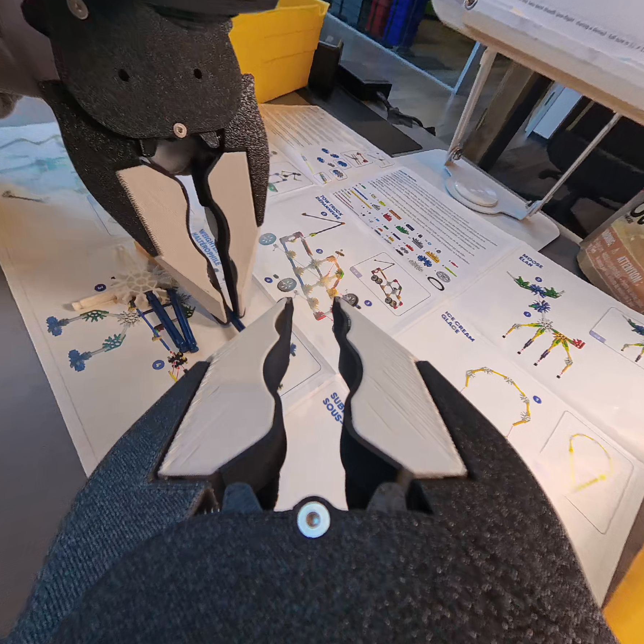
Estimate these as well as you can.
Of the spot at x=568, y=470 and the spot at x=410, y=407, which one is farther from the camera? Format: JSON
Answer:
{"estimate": "spot at x=568, y=470"}
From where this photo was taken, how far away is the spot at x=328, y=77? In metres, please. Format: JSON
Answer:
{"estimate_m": 0.513}
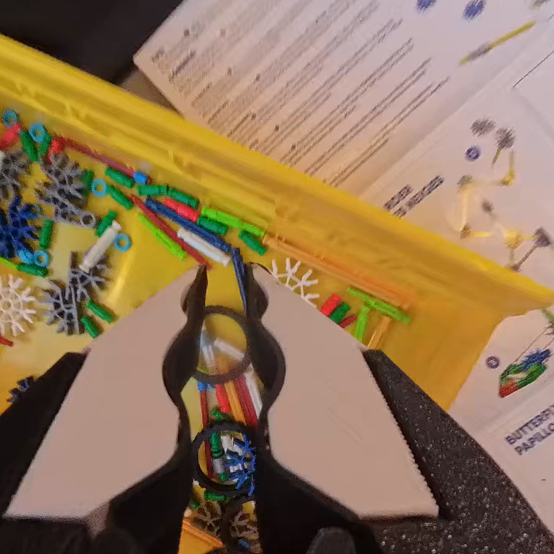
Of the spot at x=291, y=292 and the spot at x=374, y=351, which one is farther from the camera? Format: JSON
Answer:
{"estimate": "spot at x=291, y=292"}
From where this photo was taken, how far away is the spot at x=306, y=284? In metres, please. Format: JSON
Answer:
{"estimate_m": 0.235}
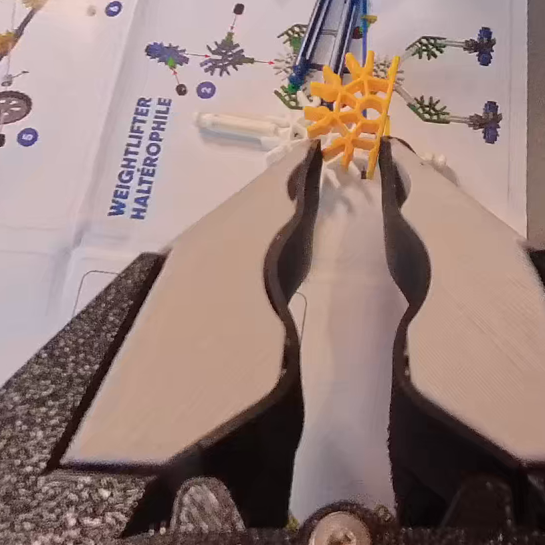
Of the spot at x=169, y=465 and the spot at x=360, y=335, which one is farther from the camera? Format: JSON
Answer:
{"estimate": "spot at x=360, y=335"}
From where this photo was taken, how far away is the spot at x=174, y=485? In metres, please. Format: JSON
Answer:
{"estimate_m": 0.069}
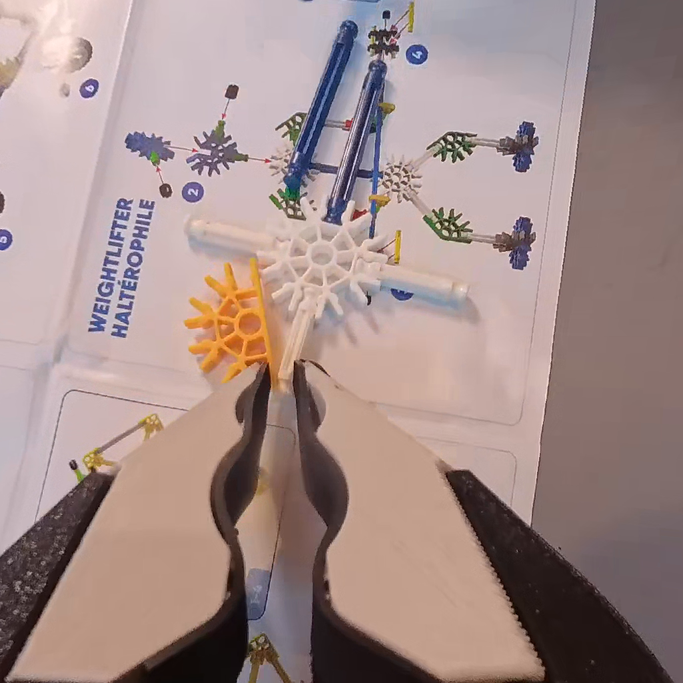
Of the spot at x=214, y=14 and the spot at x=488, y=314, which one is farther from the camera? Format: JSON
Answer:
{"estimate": "spot at x=214, y=14"}
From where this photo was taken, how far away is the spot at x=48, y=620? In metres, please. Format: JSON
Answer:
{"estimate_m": 0.061}
